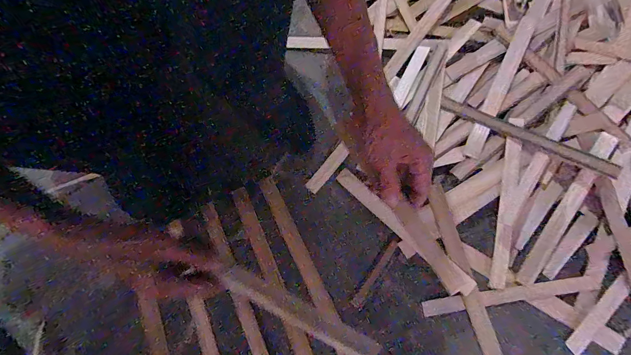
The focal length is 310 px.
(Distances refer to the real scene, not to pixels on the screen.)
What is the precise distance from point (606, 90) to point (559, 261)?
0.25 metres

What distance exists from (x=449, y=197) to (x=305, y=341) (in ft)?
0.89

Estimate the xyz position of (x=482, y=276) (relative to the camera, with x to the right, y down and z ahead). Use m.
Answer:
(0.222, 0.132, 0.420)

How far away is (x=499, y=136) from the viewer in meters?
0.44

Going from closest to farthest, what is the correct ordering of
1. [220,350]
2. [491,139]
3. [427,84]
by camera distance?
[220,350] → [491,139] → [427,84]

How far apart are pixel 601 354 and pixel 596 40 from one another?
44.0cm

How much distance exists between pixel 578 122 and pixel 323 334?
45.2 cm

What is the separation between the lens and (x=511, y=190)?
0.42m

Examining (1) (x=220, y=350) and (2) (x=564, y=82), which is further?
(2) (x=564, y=82)

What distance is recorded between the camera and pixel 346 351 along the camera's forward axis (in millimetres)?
395

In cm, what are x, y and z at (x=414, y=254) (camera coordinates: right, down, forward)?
(13.4, 10.4, 42.7)

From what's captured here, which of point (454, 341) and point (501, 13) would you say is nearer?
point (454, 341)

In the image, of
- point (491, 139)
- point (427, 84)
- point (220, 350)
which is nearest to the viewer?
point (220, 350)

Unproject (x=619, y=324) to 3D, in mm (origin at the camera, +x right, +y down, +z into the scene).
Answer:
(394, 191, 408)

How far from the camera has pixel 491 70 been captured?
47.6 cm

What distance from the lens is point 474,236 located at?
42.7cm

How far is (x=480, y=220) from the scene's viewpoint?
43.0 cm

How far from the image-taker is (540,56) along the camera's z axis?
45.7cm

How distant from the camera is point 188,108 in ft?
1.16

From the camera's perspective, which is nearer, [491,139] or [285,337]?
[285,337]

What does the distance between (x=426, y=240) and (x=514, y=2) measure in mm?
402

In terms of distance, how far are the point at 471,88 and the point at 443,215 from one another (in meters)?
0.20

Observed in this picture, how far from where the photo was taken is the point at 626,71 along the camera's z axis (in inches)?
17.23
